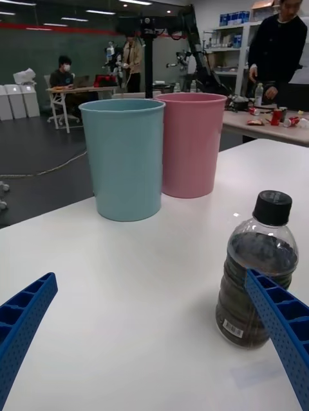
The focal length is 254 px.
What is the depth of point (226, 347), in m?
0.295
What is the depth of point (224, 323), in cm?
29.6
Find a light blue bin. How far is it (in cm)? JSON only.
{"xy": [124, 161], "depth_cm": 46.3}
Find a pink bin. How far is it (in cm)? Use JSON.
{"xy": [190, 144], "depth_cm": 54.6}
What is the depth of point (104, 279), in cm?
39.3
